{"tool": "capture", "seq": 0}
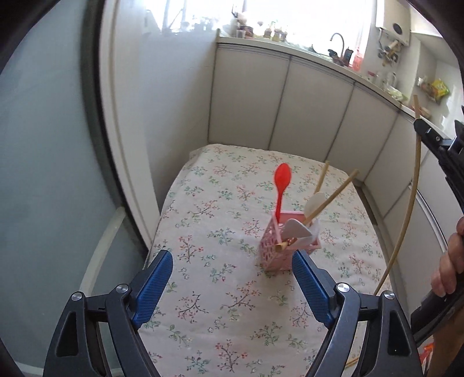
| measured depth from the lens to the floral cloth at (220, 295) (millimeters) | 285 |
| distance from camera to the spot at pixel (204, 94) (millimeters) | 801 |
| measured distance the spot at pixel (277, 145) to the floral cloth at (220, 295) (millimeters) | 1009 |
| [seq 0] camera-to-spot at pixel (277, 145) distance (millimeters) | 1083 |
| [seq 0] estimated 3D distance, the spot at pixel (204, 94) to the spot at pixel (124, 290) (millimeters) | 962 |
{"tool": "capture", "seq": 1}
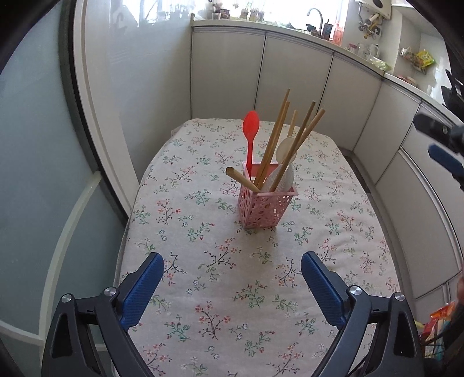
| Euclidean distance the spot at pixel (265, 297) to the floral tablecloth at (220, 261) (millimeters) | 96 |
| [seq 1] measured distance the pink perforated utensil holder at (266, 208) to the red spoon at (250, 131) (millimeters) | 127 |
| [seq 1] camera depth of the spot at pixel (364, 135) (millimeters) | 955 |
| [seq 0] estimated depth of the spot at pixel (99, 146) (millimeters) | 156 |
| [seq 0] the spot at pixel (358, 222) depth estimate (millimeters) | 461 |
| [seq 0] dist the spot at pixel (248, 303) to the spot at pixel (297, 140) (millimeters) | 1021 |
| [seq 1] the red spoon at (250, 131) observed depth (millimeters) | 266 |
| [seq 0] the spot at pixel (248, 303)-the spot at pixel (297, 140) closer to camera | spot at pixel (248, 303) |
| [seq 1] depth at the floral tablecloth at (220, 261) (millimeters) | 290 |
